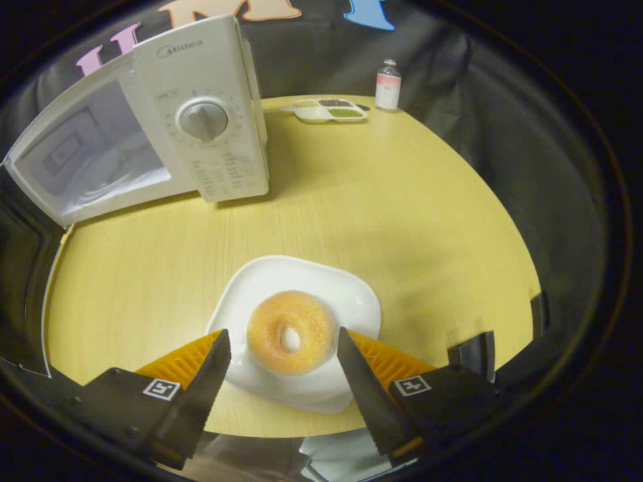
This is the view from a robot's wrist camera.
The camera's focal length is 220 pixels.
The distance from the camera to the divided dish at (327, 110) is 38.5 cm.
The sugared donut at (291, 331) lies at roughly 16.2 cm from the camera.
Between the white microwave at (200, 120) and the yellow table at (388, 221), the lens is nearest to the white microwave.
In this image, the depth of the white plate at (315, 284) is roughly 19.5 cm.
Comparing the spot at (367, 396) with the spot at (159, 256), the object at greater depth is the spot at (159, 256).
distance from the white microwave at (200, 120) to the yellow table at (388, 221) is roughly 22.6 cm
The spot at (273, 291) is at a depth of 18.9 cm.
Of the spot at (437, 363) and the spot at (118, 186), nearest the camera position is the spot at (437, 363).
